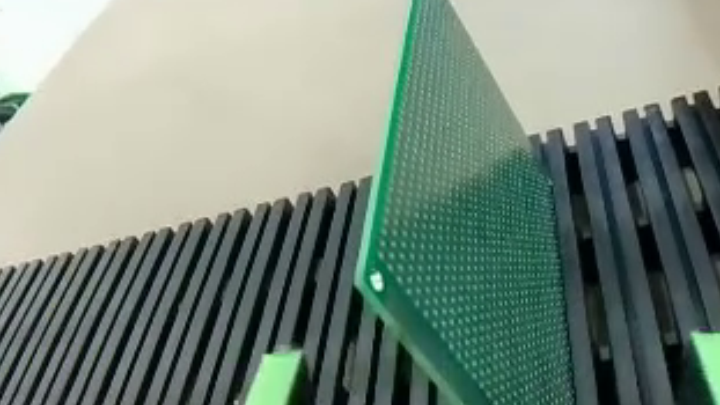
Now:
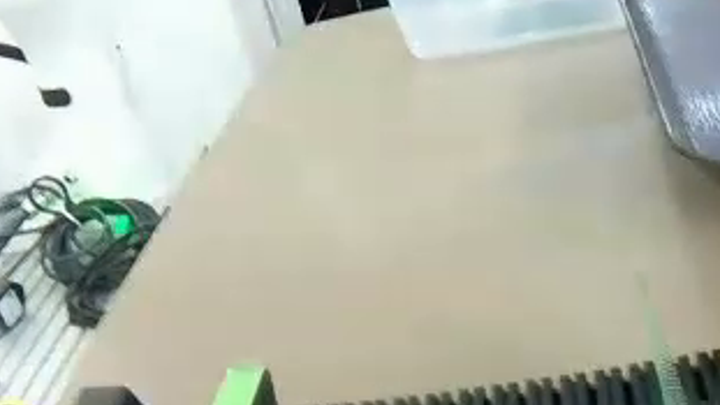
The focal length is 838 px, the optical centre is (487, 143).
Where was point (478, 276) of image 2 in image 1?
[336, 82]
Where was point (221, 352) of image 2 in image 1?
[45, 207]
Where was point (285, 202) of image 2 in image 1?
[156, 44]
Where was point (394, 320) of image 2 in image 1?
[231, 143]
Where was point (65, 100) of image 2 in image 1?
out of view
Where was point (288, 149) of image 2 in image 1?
out of view
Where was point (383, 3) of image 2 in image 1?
out of view
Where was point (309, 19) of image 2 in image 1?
out of view
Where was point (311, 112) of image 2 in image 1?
out of view
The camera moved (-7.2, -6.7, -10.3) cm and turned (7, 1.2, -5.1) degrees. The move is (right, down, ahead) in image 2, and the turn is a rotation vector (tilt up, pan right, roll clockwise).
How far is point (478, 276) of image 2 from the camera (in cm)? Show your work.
Match in image 1: (336, 82)
Lens distortion: small
Without the rotation = (336, 82) rotated by (-7, -1.2, 5.1) degrees = (320, 170)
Parallax in x = 320 − 478 = -158 px
Pixels from centre = 320 − 487 = -167 px
Depth = (focal length × move right − pixels from centre × move ahead) / parallax = (838 × (-7.2) − (-167) × (-10.3)) / (-158) = (-6033.6 − 1720.1) / (-158) = -7753.7 / (-158) = 49.1 cm
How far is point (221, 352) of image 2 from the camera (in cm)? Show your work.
Match in image 1: (45, 207)
Lens distortion: too large to triangulate
Estimated depth ≈ 46.4 cm
